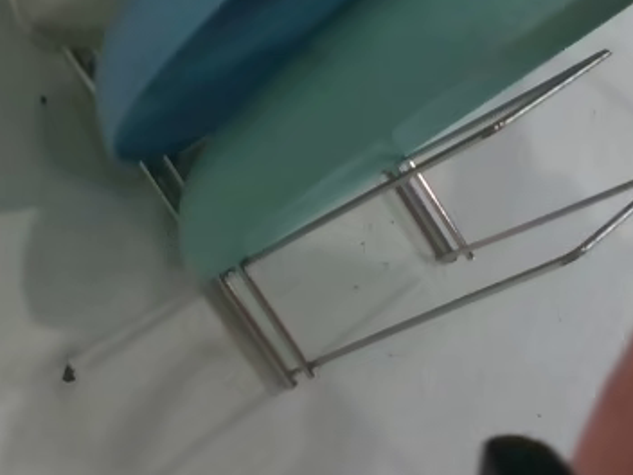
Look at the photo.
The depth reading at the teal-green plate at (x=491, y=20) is 8.1 inches.
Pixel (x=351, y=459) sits 13.5 inches from the camera.
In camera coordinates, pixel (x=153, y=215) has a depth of 12.8 inches.
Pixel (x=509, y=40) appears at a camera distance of 8.2 inches.
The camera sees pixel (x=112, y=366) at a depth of 12.0 inches.
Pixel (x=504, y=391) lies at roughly 15.2 inches from the camera.
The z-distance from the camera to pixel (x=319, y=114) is 8.9 inches.
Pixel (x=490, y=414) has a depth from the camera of 14.9 inches.
